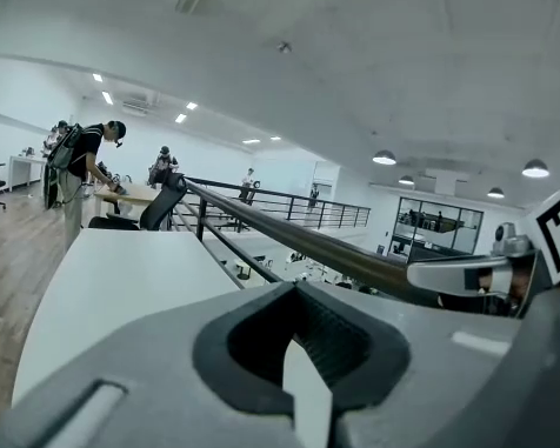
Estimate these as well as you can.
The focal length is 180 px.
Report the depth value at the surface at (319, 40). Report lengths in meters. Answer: 1.82 meters
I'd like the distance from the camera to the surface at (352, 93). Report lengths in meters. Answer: 3.00 meters
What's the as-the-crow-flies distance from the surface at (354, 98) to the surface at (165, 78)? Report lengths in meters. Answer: 3.67 meters
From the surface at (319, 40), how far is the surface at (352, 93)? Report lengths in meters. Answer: 1.53 meters
